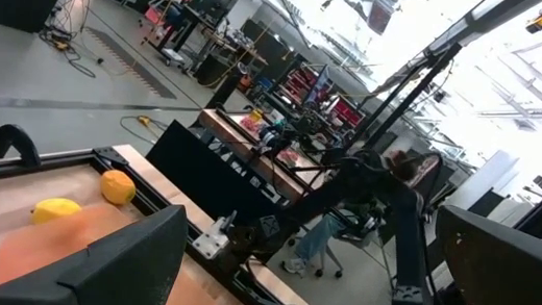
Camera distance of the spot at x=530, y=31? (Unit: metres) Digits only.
3.02
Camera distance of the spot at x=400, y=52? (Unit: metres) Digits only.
4.66
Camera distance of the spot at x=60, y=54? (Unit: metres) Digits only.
3.32
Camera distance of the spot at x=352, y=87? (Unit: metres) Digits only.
4.90
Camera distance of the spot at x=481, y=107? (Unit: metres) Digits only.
4.51
